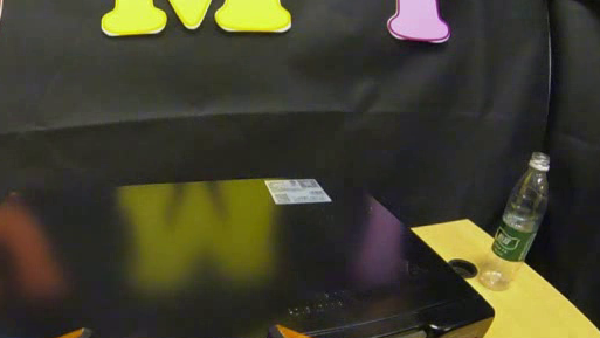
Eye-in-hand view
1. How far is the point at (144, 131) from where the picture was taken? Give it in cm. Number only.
53.5
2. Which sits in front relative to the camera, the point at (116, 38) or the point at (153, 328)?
point at (153, 328)
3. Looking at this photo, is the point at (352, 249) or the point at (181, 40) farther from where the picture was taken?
point at (181, 40)
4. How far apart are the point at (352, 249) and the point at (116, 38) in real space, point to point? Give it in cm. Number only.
49.7
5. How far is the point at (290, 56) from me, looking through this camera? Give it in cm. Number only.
60.4
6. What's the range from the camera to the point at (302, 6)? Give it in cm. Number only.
59.6
